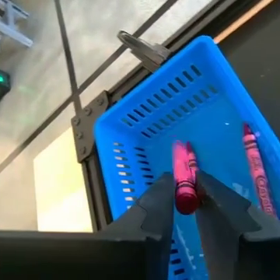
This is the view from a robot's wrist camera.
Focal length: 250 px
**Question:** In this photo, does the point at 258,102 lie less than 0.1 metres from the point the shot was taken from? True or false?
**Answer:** false

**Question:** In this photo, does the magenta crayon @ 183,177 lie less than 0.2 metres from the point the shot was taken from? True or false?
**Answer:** true

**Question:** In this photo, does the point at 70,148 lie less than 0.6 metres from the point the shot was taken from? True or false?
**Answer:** true

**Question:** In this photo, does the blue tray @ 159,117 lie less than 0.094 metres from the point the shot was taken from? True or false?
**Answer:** false

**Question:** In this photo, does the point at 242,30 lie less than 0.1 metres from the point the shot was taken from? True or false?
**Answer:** false

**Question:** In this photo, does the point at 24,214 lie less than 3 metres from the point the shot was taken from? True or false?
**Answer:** true

